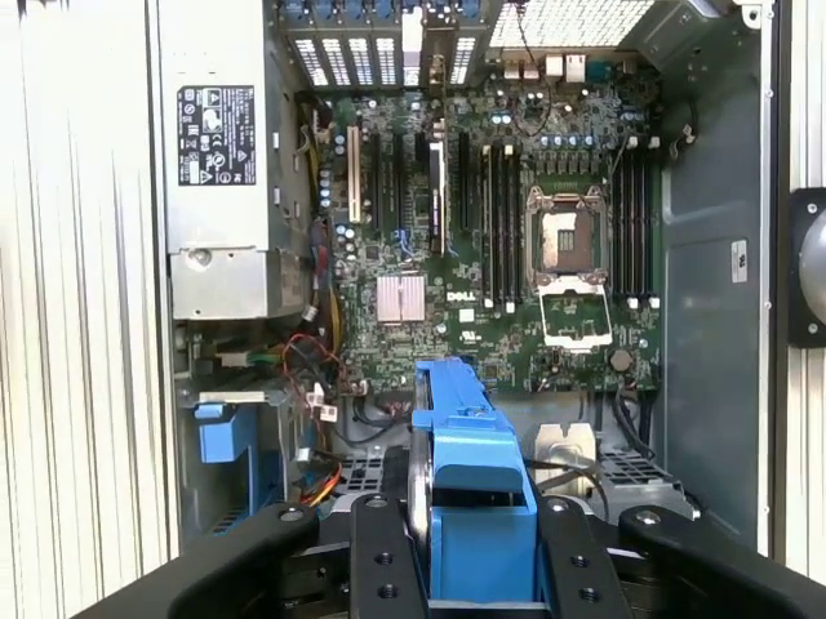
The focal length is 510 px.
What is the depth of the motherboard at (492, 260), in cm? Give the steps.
Actual size ≈ 29.6 cm
Edges: (486, 83), (497, 391)
Size in pixels = √((497 - 486)² + (391 - 83)²) = 308 px
Depth = focal length × actual size / size in pixels = 510 × 29.6 / 308 = 49.0 cm
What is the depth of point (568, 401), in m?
0.515
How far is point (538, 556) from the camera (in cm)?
9.9
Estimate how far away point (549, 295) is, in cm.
49.4
